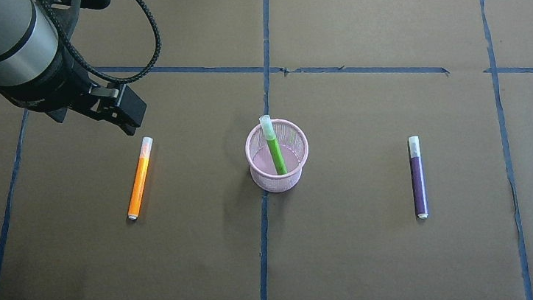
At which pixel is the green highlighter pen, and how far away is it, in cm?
(266, 123), 75.4 cm
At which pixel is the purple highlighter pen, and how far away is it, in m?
(419, 182), 0.816 m
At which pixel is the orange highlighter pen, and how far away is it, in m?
(146, 147), 0.841 m
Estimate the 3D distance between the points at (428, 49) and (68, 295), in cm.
71.4
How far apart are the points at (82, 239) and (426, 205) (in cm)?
53.9
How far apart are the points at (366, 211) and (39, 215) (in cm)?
51.0
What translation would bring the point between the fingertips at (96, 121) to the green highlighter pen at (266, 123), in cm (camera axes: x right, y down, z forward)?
20.1, 0.1, 13.5
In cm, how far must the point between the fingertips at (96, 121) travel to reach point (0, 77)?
19.4
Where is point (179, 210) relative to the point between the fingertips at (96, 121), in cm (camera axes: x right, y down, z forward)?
6.4, 13.7, 19.2
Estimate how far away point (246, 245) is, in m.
0.789
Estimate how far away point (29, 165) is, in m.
0.830
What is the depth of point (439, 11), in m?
0.941
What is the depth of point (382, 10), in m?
0.942
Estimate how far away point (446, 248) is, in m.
0.793
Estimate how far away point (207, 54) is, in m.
0.905
